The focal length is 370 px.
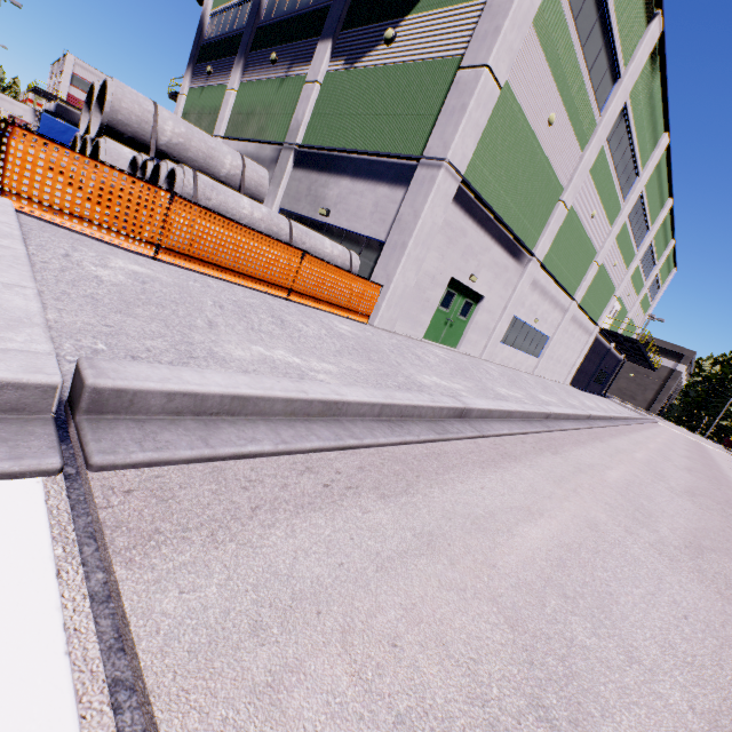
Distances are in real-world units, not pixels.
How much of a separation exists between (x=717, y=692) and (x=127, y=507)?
3.43m

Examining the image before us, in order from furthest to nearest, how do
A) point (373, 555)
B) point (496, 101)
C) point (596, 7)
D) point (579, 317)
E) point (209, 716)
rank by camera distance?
1. point (579, 317)
2. point (596, 7)
3. point (496, 101)
4. point (373, 555)
5. point (209, 716)

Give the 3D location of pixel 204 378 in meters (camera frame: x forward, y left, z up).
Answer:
(2.56, 1.13, -0.08)

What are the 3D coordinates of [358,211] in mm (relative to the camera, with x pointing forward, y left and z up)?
(12633, 257, 5349)

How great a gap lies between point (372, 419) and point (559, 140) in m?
15.4

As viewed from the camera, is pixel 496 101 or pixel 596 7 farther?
pixel 596 7

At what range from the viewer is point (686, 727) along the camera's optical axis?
1.80 meters

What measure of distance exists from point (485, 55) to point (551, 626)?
12647 mm

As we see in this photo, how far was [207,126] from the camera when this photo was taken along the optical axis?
72.2ft

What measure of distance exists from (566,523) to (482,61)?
11.6m

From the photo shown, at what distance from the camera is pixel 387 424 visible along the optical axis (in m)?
3.86

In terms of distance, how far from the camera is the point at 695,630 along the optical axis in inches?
106

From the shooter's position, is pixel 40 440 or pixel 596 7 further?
pixel 596 7

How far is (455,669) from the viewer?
1580 millimetres

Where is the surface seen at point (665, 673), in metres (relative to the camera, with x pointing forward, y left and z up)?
(2.12, -1.73, -1.78)

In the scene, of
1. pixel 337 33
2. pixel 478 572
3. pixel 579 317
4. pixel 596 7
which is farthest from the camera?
pixel 579 317

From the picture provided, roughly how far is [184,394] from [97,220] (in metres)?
5.72

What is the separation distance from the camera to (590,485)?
5191 millimetres

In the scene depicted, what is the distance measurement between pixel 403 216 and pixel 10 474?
36.2 feet

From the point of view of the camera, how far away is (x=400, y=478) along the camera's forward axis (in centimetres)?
301

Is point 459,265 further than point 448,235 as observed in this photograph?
Yes

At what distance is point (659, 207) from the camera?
25.9 meters

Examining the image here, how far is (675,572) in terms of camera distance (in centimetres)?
354
